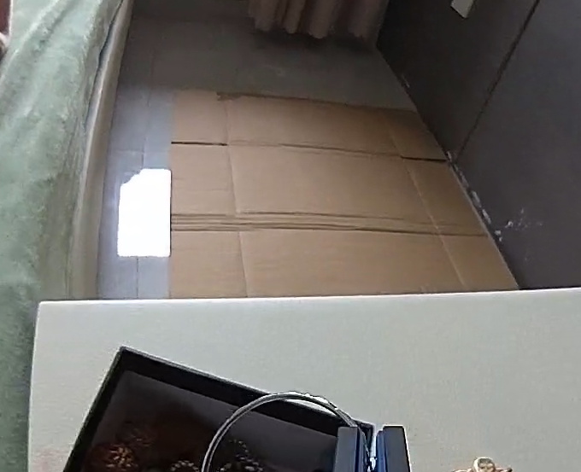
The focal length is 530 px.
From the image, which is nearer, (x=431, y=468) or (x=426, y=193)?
(x=431, y=468)

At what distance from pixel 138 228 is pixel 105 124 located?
200 mm

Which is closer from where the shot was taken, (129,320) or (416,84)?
(129,320)

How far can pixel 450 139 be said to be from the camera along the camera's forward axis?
1.285 meters

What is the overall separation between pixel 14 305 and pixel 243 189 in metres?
0.804

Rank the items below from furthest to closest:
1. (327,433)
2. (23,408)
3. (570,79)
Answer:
1. (570,79)
2. (23,408)
3. (327,433)

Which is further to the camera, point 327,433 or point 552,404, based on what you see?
point 552,404

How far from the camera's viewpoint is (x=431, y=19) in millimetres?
1376

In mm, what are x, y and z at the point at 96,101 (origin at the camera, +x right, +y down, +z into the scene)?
(-288, -203, 724)

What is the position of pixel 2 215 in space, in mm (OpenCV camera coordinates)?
(-189, -19, 307)

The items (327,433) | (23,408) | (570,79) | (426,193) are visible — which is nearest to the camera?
(327,433)

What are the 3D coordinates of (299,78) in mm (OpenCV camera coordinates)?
(16, -443, 1441)

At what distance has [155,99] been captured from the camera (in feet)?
4.055

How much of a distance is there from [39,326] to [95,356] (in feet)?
0.120

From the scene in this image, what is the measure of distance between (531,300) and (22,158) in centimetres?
38.3

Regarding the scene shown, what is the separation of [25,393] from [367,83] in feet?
4.696

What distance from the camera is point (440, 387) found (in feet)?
0.911

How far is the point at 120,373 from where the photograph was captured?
191 millimetres

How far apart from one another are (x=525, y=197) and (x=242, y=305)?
2.911 ft

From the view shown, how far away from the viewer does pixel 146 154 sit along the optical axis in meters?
1.085

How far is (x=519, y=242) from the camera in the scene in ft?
3.344

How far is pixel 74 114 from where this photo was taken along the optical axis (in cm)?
46.1

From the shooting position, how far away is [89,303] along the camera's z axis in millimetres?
271
